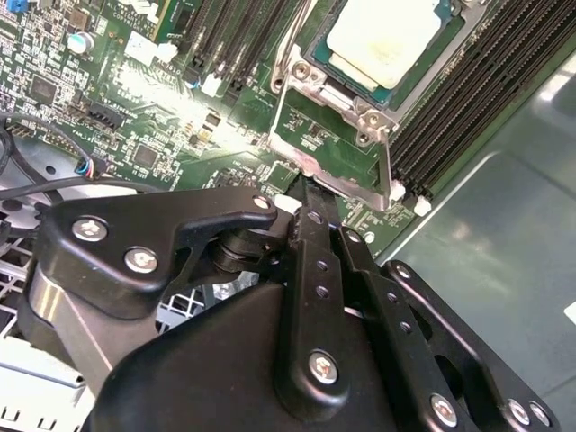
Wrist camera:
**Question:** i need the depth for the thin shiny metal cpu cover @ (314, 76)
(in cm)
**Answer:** 17.8 centimetres

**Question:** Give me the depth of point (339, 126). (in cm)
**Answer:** 19.7 centimetres

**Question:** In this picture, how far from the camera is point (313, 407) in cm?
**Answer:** 5.7 centimetres

